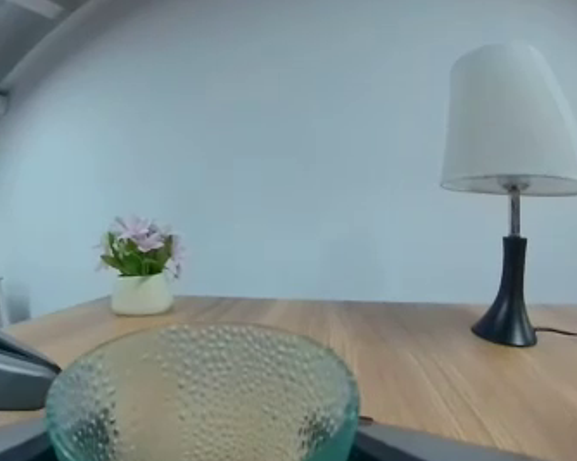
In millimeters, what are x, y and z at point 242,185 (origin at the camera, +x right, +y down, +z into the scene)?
(-188, -195, 1128)

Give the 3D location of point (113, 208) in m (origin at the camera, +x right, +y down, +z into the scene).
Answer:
(-0.942, -0.164, 1.243)

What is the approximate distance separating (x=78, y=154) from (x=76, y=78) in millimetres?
543

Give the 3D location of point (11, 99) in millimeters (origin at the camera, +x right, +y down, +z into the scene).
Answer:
(-2237, -1354, 1421)

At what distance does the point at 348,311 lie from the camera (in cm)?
46.1

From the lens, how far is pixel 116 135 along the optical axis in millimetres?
1231

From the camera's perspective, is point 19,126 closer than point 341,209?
No

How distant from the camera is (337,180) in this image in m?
1.068

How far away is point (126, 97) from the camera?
1214 millimetres

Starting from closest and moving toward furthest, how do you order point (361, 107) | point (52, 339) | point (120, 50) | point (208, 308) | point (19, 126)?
point (52, 339)
point (208, 308)
point (361, 107)
point (120, 50)
point (19, 126)

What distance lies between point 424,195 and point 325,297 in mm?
543

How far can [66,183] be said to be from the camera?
1.305 meters

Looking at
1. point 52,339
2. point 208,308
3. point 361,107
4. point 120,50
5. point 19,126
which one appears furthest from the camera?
point 19,126

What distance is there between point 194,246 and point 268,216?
0.376 m

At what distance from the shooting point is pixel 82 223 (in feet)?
4.232

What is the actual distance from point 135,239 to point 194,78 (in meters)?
1.068

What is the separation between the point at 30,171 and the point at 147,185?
1.229 metres

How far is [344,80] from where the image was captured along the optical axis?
105.0 cm

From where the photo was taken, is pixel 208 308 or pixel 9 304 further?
pixel 9 304

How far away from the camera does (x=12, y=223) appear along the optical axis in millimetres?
1427

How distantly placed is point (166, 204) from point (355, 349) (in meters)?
1.139

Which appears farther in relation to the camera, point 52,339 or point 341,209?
point 341,209

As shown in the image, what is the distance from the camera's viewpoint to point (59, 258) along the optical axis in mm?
1341
